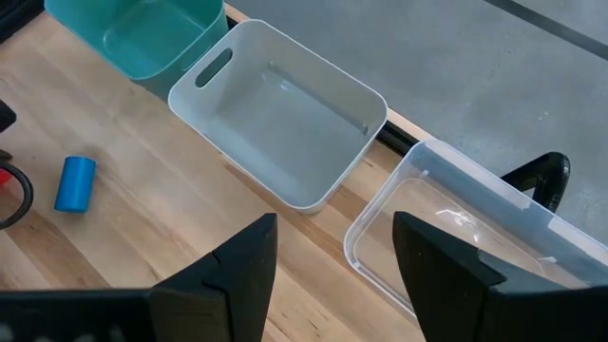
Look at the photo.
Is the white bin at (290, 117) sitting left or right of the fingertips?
Left.
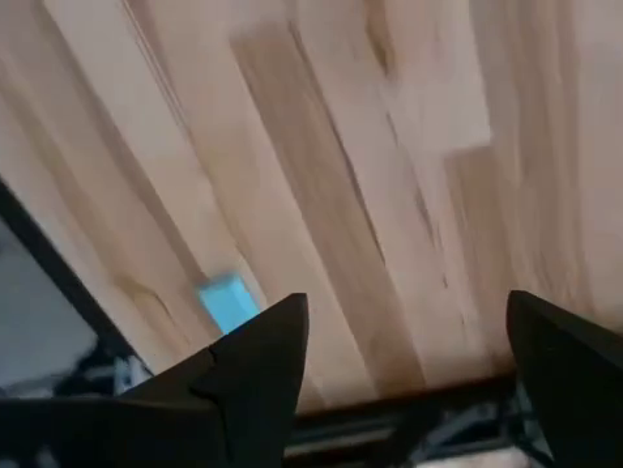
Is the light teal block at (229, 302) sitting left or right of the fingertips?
Left.
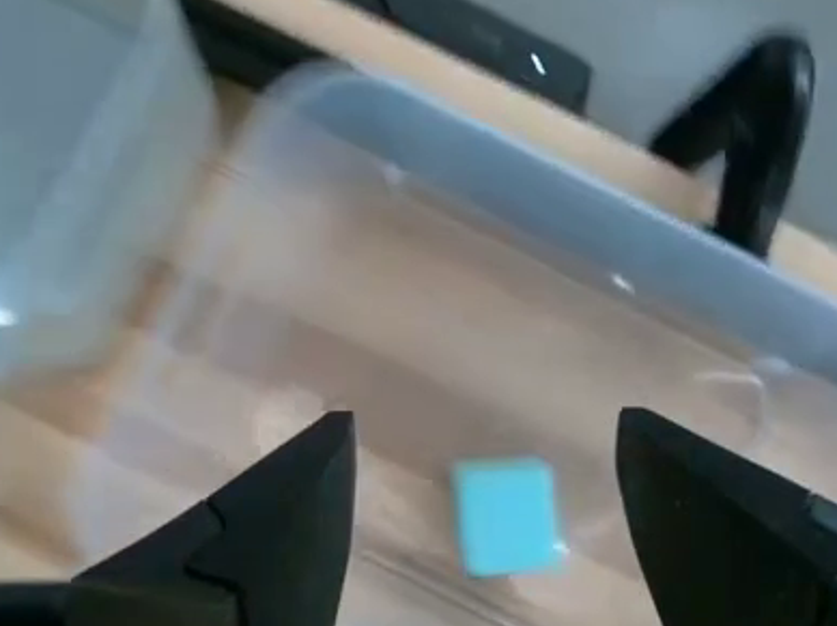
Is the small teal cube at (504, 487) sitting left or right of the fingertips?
Right.
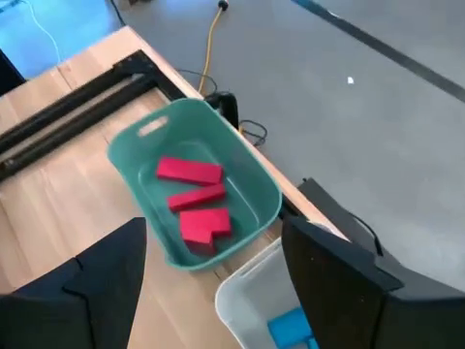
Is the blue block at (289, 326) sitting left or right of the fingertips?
Right.
